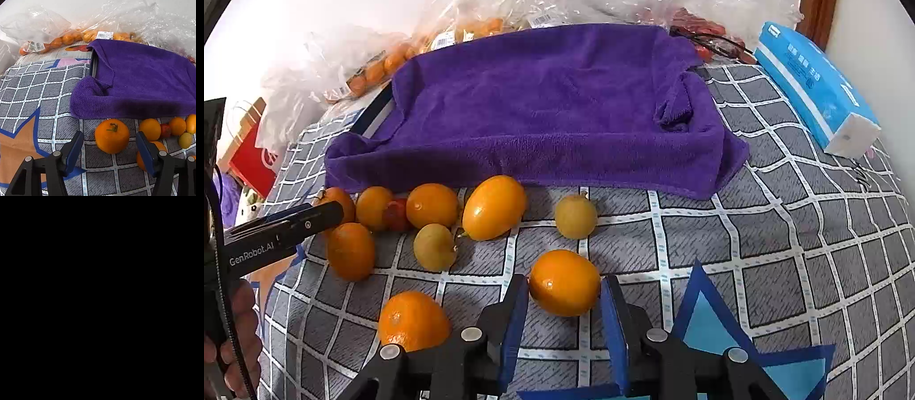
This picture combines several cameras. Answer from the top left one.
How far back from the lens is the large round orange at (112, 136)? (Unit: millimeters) ~109 millimeters
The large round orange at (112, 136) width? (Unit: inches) ~1.6 inches
